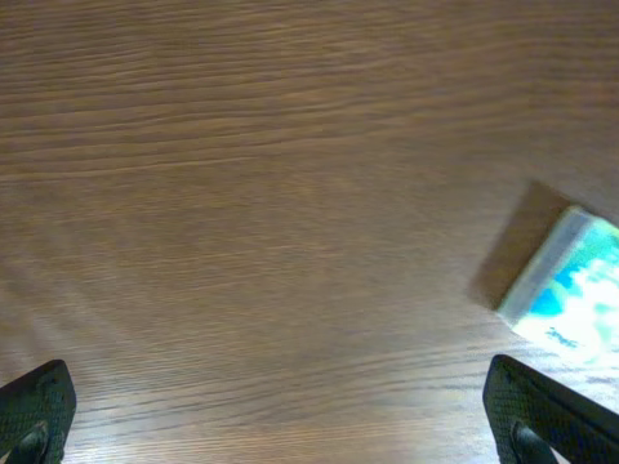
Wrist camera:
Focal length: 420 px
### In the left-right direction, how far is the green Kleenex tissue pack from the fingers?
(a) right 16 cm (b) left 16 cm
(a) right 16 cm

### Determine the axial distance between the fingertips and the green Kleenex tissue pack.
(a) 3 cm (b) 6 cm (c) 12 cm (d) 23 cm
(c) 12 cm

